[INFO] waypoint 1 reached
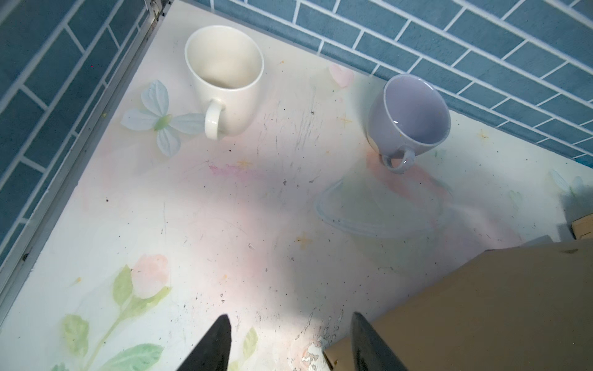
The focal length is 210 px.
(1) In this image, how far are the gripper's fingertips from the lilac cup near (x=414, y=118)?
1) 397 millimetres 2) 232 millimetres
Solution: 1) 397 millimetres
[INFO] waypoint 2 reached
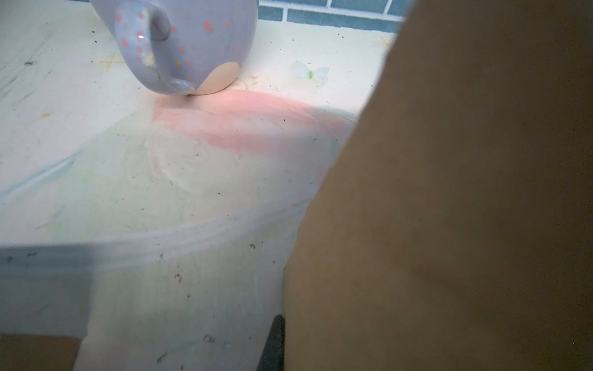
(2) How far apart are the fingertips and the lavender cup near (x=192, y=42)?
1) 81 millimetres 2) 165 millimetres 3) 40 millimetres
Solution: 2) 165 millimetres
